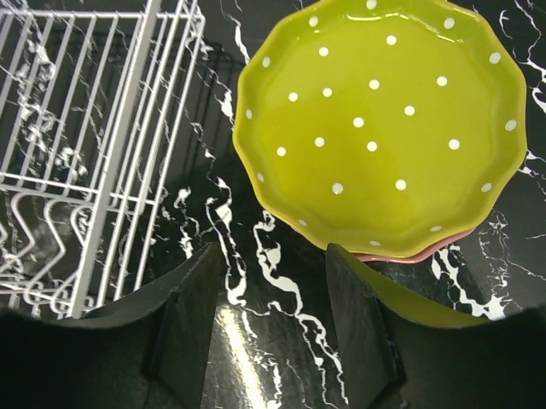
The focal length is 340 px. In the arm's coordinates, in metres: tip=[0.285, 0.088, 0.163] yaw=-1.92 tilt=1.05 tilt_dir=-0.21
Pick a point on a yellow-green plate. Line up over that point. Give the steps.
Yellow-green plate: pixel (384, 128)
Where the gripper would land: (314, 258)
Gap right in the picture ≈ 0.060 m
Gap up in the picture ≈ 0.090 m
Picture right, in the arm's axes = (cos(yaw), sin(yaw)) = (cos(-1.92), sin(-1.92)) = (-0.342, -0.940)
Picture up, in the arm's axes = (-sin(yaw), cos(yaw)) = (0.940, -0.342)
Move = gap right × picture right + gap up × picture up = 0.060 × (-0.342, -0.940) + 0.090 × (0.940, -0.342) = (0.064, -0.087) m
Goal = tip + move = (0.285, 0.088) + (0.064, -0.087) = (0.349, 0.001) m
Distance to move = √(0.064² + (-0.087)²) = 0.108 m
Already lined up (within 0.02 m)? 0.108 ≥ 0.02, so no
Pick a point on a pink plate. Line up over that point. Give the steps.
Pink plate: pixel (415, 257)
Where the gripper would land: (314, 258)
Gap right in the picture ≈ 0.074 m
Gap up in the picture ≈ -0.002 m
Picture right, in the arm's axes = (cos(yaw), sin(yaw)) = (cos(-1.92), sin(-1.92)) = (-0.342, -0.940)
Picture up, in the arm's axes = (-sin(yaw), cos(yaw)) = (0.940, -0.342)
Move = gap right × picture right + gap up × picture up = 0.074 × (-0.342, -0.940) + (-0.002) × (0.940, -0.342) = (-0.027, -0.069) m
Goal = tip + move = (0.285, 0.088) + (-0.027, -0.069) = (0.258, 0.019) m
Distance to move = √((-0.027)² + (-0.069)²) = 0.074 m
Already lined up (within 0.02 m)? 0.074 ≥ 0.02, so no
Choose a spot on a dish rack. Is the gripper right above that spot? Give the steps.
Dish rack: pixel (85, 128)
Where the gripper would land: (314, 258)
Gap right in the picture ≈ -0.248 m
Gap up in the picture ≈ 0.144 m
Picture right, in the arm's axes = (cos(yaw), sin(yaw)) = (cos(-1.92), sin(-1.92)) = (-0.342, -0.940)
Picture up, in the arm's axes = (-sin(yaw), cos(yaw)) = (0.940, -0.342)
Move = gap right × picture right + gap up × picture up = -0.248 × (-0.342, -0.940) + 0.144 × (0.940, -0.342) = (0.220, 0.184) m
Goal = tip + move = (0.285, 0.088) + (0.220, 0.184) = (0.505, 0.272) m
Distance to move = √(0.220² + 0.184²) = 0.287 m
Lined up (within 0.02 m)? 0.287 ≥ 0.02, so no
